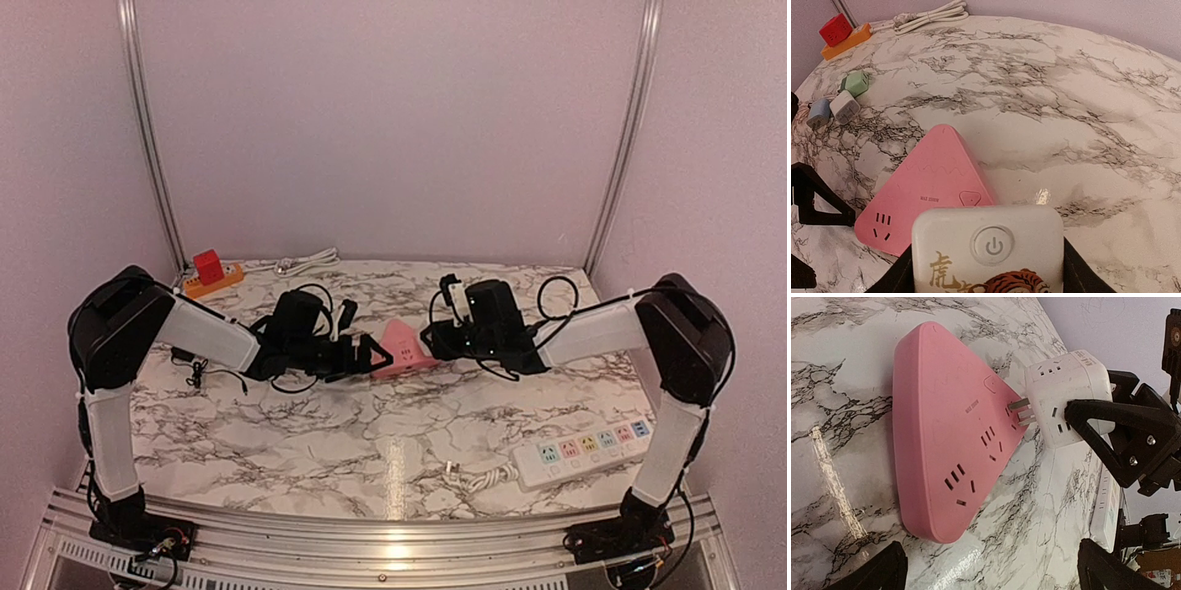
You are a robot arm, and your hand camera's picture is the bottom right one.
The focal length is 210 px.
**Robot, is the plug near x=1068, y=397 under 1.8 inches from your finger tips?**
No.

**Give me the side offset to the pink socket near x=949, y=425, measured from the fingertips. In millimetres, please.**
24 millimetres to the left.

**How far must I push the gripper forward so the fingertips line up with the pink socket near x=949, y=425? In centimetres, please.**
4.7 centimetres.

